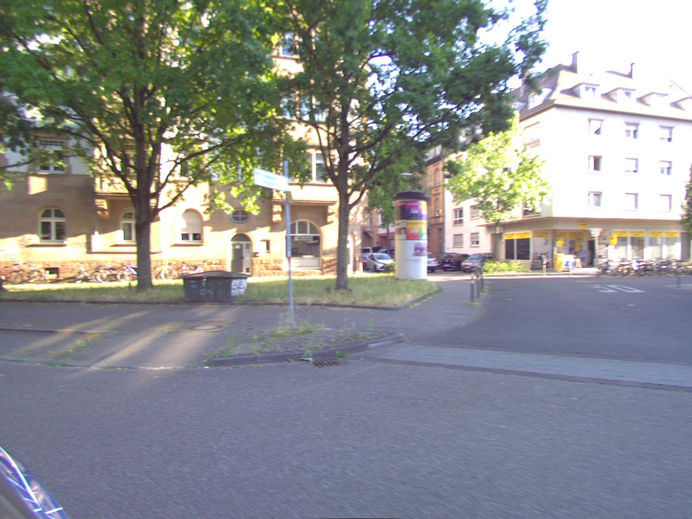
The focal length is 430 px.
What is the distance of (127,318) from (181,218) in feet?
53.5

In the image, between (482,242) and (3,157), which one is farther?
(482,242)

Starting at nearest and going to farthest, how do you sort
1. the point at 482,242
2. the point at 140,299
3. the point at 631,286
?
the point at 140,299
the point at 631,286
the point at 482,242

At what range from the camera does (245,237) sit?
26571 mm

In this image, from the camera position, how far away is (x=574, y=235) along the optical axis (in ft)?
117

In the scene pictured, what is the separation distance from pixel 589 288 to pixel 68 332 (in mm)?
17629

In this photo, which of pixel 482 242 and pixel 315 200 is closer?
pixel 315 200

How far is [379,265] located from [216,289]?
21.9 meters

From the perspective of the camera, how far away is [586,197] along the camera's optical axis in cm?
3302

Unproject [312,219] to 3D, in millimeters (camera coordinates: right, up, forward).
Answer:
(-2066, 2465, 27390)

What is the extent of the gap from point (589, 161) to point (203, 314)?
33.2m

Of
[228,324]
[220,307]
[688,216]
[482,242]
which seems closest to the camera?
[228,324]

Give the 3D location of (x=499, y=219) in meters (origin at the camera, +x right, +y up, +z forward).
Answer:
(11.48, 2.94, 31.72)

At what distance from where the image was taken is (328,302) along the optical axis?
11.2 meters

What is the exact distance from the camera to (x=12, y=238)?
75.8ft

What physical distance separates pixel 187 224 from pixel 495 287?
17637 mm

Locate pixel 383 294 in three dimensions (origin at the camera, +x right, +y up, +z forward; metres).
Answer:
(1.18, -1.04, 13.28)

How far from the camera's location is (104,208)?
23.4 meters

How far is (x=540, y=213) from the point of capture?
110ft

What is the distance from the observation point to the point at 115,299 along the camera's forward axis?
45.3ft

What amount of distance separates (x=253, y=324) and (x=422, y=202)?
39.2ft

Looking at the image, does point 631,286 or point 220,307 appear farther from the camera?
point 631,286

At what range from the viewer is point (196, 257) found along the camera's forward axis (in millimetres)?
25682
